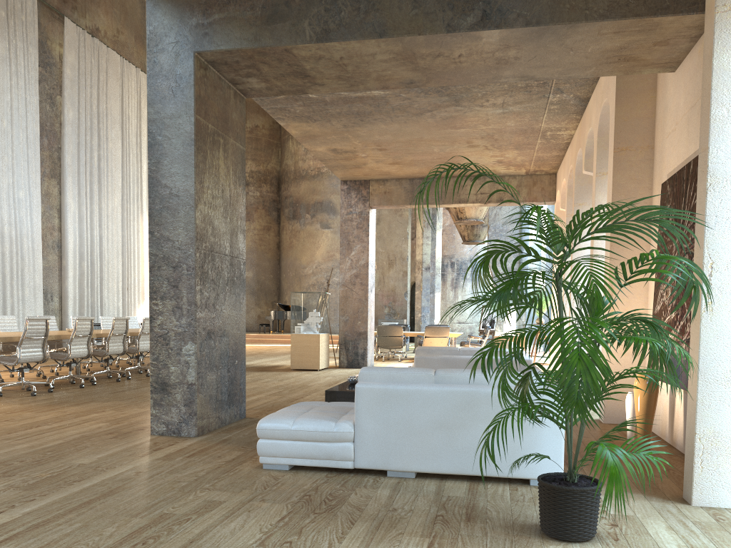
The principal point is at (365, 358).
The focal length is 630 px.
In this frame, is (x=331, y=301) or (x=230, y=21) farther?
(x=331, y=301)

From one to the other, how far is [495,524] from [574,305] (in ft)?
22.4

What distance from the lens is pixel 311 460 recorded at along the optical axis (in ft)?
14.0

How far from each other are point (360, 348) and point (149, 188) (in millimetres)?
7892

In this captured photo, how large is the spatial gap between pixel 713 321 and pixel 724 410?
1.67 ft

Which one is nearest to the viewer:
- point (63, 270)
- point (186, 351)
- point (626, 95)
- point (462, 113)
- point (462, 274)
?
point (186, 351)

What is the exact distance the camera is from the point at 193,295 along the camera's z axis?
539 cm

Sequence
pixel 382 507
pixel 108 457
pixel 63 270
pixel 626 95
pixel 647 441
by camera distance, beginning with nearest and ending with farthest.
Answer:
pixel 382 507 → pixel 108 457 → pixel 647 441 → pixel 626 95 → pixel 63 270

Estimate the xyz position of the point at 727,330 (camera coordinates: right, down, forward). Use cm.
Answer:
(203, -16, 351)

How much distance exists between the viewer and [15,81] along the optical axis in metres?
14.5

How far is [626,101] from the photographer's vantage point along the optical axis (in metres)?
6.23

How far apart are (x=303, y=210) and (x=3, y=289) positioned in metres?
14.7

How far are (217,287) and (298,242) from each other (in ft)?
71.9

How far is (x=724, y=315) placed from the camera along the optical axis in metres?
3.51

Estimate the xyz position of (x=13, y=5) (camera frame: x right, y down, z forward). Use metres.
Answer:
(-8.10, -8.13, 14.42)

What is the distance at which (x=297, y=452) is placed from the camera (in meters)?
4.28

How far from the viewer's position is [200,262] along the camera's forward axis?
5465 millimetres

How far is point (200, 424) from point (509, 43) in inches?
161

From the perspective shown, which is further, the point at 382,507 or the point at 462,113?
the point at 462,113

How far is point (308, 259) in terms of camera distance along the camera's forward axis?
2700 centimetres

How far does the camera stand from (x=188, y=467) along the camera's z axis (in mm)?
4392

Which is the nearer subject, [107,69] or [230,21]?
[230,21]

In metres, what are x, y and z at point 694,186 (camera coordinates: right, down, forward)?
(2.49, -1.30, 4.74)
